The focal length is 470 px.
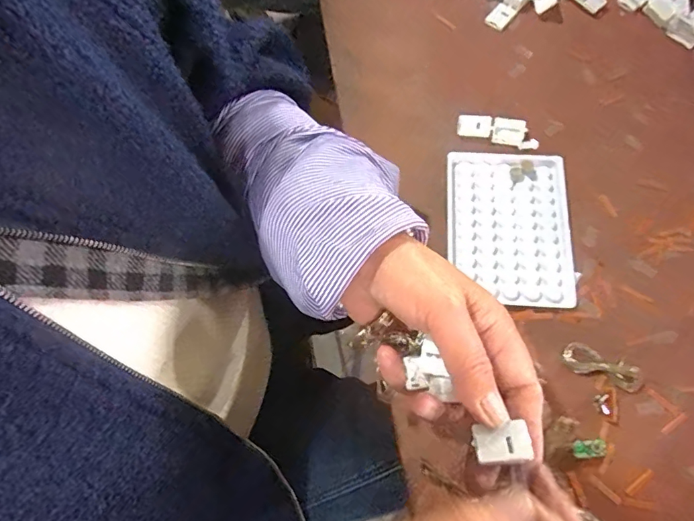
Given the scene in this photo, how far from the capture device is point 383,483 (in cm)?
47.4

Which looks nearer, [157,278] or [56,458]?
[56,458]

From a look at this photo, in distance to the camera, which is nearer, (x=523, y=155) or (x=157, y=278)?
(x=157, y=278)

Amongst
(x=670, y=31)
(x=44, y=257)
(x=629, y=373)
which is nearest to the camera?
(x=44, y=257)

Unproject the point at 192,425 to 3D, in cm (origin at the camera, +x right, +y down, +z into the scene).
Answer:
(-9.6, 10.2, 29.0)

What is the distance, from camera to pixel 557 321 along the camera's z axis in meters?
0.346

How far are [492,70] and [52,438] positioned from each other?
17.00 inches

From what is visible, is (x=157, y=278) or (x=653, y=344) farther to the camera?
(x=653, y=344)

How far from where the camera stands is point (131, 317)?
274 millimetres

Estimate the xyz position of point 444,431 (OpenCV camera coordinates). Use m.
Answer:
(0.067, 0.118, 0.324)

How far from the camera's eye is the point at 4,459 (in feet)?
0.647

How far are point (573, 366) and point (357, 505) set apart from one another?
25.6 centimetres

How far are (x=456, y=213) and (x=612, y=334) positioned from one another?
14.5 centimetres

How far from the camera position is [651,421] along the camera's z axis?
0.321m

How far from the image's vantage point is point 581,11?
1.488 feet

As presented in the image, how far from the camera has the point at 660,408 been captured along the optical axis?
0.323 metres

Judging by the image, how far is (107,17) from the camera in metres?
0.239

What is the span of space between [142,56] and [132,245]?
0.105 meters

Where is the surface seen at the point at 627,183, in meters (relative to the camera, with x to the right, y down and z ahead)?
(0.230, -0.063, 0.384)

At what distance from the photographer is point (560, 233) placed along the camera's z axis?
369 mm

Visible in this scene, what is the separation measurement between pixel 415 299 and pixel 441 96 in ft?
0.795

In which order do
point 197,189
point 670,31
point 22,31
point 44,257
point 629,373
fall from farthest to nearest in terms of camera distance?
point 670,31 → point 629,373 → point 197,189 → point 44,257 → point 22,31

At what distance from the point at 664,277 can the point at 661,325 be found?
0.040 m
